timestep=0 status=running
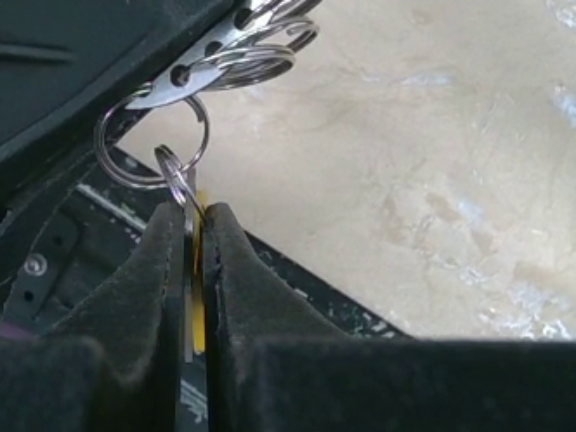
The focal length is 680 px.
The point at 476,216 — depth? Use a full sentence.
The distance between the lens and the point at 476,216 is 14.1 inches.

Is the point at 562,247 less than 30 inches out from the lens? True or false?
True

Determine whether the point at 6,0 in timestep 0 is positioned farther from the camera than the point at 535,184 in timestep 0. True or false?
False

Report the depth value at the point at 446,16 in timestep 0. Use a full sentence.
The z-distance from the camera to the point at 446,16 in timestep 0 is 13.5 inches.

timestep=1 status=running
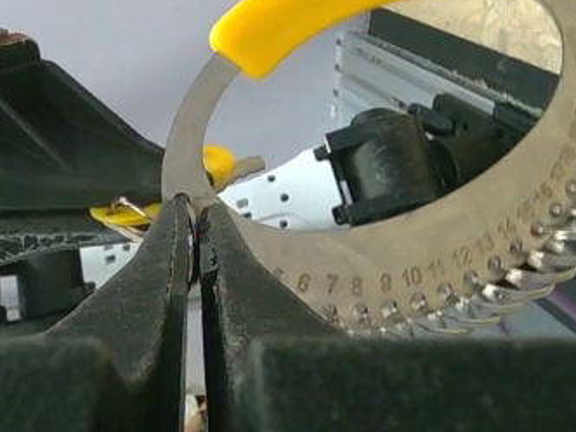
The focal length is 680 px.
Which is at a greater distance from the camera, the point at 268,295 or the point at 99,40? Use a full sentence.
Looking at the point at 268,295 and the point at 99,40, the one further back is the point at 99,40.

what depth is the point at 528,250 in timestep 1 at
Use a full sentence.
The picture puts the point at 528,250 in timestep 1 at a depth of 7.0 inches.

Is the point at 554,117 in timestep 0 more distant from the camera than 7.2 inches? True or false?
True

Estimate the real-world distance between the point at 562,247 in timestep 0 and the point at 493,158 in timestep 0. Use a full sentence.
The segment joining the point at 562,247 in timestep 0 and the point at 493,158 in timestep 0 has a length of 2.1 inches.

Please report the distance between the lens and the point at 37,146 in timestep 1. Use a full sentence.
From where the picture was taken, the point at 37,146 in timestep 1 is about 7.2 inches away.

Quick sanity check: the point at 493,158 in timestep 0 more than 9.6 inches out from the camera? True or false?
True

